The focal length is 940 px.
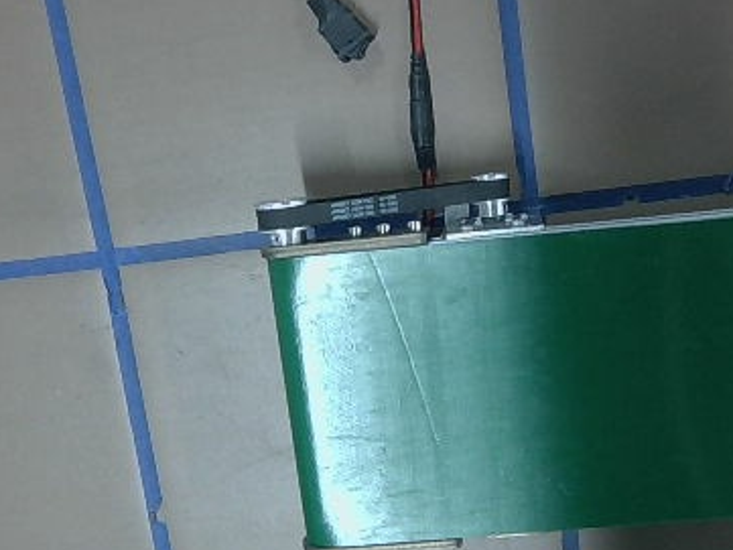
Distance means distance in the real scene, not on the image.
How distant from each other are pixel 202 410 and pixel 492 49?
0.261m

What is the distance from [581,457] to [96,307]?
28.5cm

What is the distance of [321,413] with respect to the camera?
466 mm

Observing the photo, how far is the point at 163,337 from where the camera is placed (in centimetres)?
54.8

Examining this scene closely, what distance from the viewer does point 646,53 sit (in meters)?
0.484

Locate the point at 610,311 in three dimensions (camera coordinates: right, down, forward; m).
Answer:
(0.115, 0.017, 0.438)

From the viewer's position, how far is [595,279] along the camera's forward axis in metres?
0.436

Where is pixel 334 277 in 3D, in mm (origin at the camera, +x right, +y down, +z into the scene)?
(-15, 1, 454)

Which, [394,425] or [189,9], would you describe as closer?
[394,425]

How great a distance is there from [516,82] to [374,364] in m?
0.168

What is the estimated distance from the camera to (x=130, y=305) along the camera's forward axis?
547 mm

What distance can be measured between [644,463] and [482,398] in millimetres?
85

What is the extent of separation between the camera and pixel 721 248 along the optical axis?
1.397ft

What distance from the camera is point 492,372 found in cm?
45.1

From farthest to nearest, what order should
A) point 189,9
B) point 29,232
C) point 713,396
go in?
point 29,232
point 189,9
point 713,396

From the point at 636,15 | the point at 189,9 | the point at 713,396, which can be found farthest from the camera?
the point at 189,9

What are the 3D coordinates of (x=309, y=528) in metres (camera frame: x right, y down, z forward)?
(-0.028, 0.128, 0.478)

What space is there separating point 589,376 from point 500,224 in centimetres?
8.6

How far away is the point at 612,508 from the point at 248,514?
21.9cm

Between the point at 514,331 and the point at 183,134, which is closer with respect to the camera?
the point at 514,331

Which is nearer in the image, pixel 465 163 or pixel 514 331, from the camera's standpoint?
pixel 514 331

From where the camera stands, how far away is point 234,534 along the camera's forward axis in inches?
22.18

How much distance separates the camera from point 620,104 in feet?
1.608
